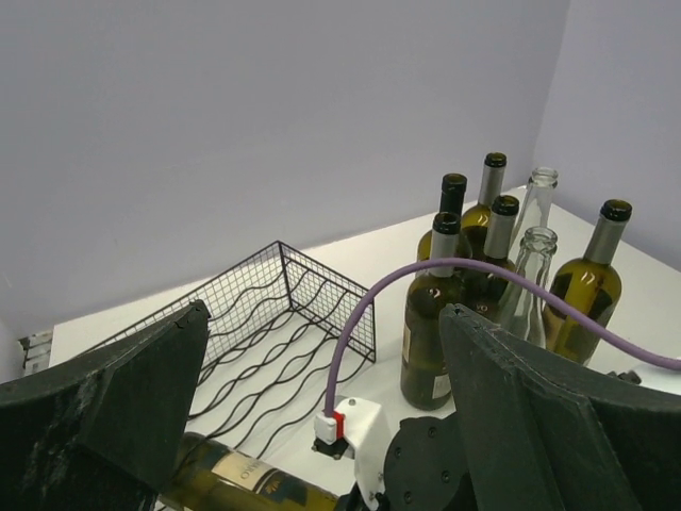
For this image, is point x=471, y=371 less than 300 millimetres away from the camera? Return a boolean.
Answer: true
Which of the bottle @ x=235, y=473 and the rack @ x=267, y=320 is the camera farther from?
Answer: the rack
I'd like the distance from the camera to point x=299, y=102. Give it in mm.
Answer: 738 millimetres
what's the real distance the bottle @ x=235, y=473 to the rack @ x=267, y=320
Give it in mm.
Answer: 336 millimetres
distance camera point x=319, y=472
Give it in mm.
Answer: 518 millimetres
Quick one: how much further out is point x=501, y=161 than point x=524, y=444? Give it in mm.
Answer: 465 millimetres
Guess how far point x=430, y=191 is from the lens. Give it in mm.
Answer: 979 millimetres
